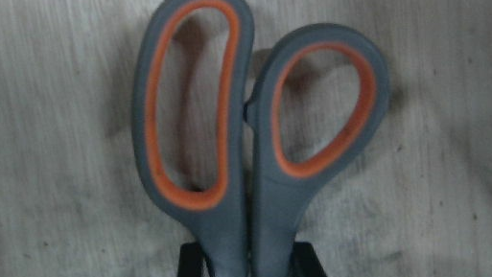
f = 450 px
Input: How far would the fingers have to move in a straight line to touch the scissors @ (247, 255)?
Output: 19 millimeters
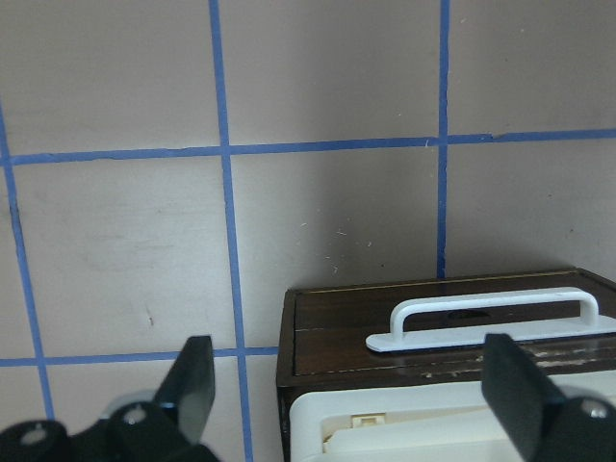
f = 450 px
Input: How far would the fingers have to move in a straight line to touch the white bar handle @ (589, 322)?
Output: 291 millimeters
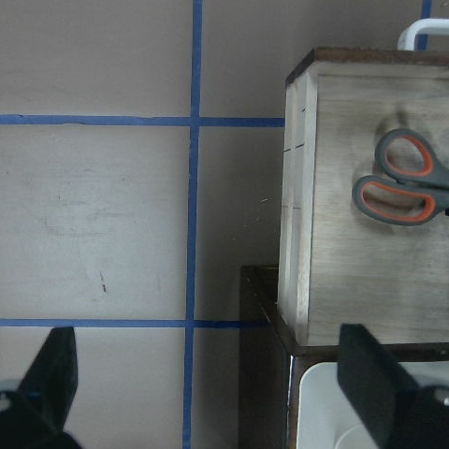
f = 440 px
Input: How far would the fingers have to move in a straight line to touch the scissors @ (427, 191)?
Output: 298 millimeters
